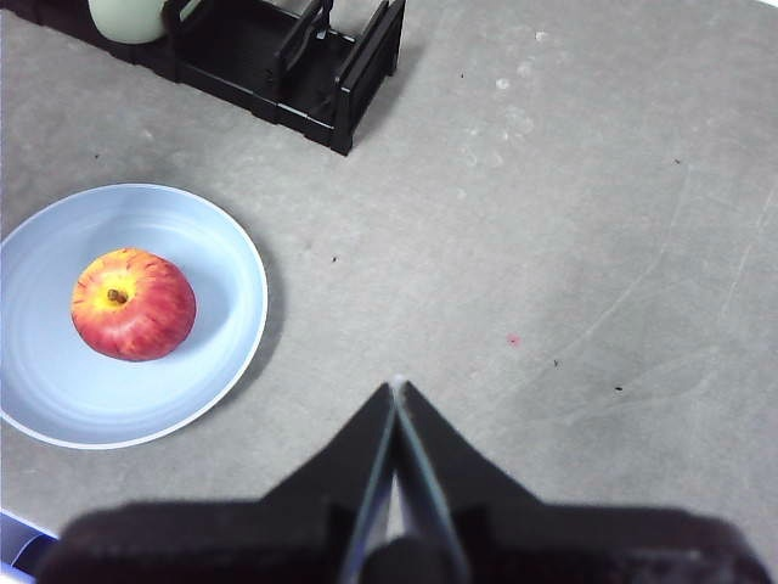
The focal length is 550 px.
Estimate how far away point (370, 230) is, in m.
0.465
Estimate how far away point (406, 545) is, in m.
0.093
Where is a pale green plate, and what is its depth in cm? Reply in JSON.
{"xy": [128, 18], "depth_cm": 42.3}
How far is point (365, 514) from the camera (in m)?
0.083
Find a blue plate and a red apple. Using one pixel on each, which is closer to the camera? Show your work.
Blue plate: at (208, 260), depth ~ 43.6 cm
Red apple: at (135, 305), depth ~ 34.0 cm
Depths: 34.0 < 43.6
Closer to the camera: red apple
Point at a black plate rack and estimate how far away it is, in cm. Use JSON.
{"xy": [305, 73], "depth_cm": 50.8}
